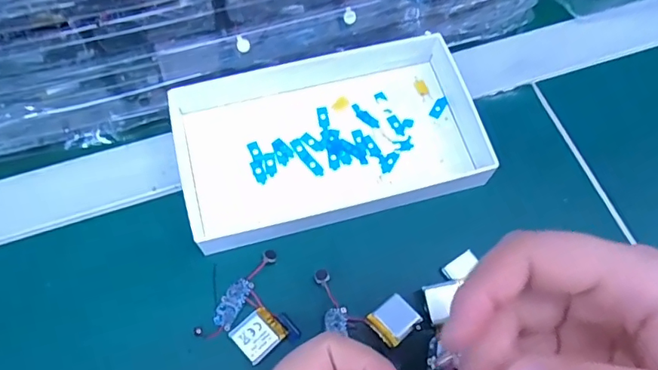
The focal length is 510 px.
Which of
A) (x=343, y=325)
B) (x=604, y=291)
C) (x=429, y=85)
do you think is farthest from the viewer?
(x=429, y=85)

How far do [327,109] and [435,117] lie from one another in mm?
69

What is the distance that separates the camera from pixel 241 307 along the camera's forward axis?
0.276 meters

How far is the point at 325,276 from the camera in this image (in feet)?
0.907

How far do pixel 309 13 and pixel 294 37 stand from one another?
1.8 cm

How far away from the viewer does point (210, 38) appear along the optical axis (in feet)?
0.957

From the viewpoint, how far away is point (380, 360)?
0.629 feet

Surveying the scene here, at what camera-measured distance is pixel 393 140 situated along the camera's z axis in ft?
1.054

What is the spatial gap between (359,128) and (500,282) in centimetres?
17.6

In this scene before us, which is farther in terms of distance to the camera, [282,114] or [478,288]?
[282,114]

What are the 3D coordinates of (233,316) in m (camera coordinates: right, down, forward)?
(-0.051, 0.070, 0.274)

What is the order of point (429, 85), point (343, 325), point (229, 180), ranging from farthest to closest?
point (429, 85) → point (229, 180) → point (343, 325)

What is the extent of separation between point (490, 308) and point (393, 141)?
169mm

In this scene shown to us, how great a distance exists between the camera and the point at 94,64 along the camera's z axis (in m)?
0.282

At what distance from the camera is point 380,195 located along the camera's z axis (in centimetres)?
30.6

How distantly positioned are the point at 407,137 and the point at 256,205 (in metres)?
0.104

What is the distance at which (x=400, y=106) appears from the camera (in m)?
0.331

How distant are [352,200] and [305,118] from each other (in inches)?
2.49

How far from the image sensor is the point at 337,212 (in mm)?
301

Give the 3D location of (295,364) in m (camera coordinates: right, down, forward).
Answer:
(-0.012, 0.067, 0.189)

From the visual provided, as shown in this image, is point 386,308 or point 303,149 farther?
point 303,149

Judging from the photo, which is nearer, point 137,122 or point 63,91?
point 63,91

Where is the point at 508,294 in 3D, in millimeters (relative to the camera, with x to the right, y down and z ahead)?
(58, 35, 165)
